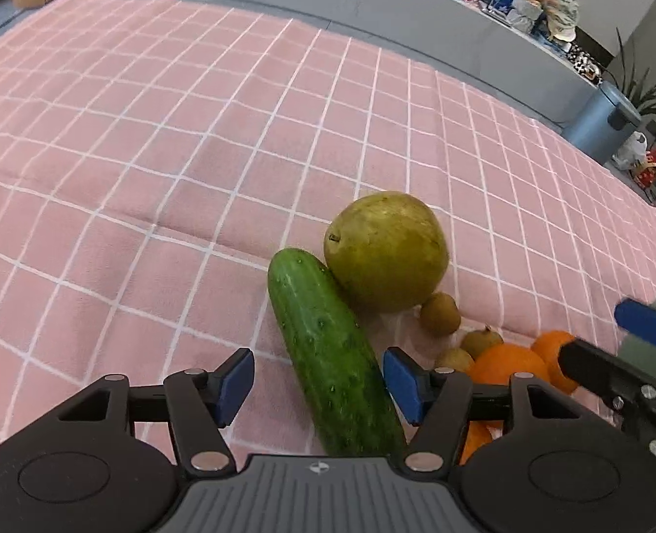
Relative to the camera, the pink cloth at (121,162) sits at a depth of 0.225 m.
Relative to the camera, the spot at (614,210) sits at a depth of 0.376 m.
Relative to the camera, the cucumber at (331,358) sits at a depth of 0.148 m.
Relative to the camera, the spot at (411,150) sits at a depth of 0.303 m.
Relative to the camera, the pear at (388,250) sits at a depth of 0.160 m.
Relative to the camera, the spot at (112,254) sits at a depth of 0.194 m.
